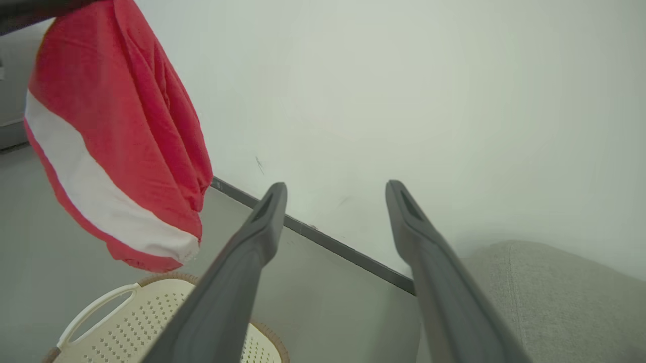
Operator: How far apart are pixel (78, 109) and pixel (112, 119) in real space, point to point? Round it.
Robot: 1 in
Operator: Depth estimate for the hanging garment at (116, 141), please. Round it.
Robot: 7 in
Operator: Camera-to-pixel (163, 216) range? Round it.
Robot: 7 in
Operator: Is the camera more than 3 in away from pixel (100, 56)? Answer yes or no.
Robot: yes
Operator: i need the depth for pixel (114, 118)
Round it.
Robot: 7 in
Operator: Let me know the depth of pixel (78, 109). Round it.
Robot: 6 in
